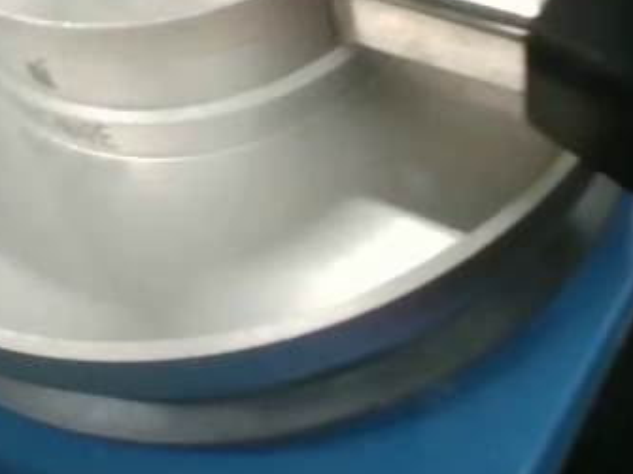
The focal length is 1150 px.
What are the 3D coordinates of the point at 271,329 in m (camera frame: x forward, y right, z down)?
(0.154, -0.006, 0.012)

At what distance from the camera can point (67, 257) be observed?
0.166 meters

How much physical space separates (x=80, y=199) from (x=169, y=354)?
1.23 inches

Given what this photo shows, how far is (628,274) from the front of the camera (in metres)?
0.191

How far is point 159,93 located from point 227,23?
0.052 feet

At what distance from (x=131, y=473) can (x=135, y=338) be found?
34mm

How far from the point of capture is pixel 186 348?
0.155 m

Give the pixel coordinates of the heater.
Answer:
(210, 229)

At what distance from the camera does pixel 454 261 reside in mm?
156

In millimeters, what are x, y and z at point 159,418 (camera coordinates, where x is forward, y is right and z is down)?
(173, -23, 27)

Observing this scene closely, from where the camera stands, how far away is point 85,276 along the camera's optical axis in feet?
0.539

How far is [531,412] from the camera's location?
0.584ft

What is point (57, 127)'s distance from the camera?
17.5 centimetres

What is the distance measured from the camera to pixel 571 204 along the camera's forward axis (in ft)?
0.560

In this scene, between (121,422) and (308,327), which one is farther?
(121,422)

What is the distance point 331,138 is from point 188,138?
21 mm

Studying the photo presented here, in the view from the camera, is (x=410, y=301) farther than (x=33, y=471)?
No
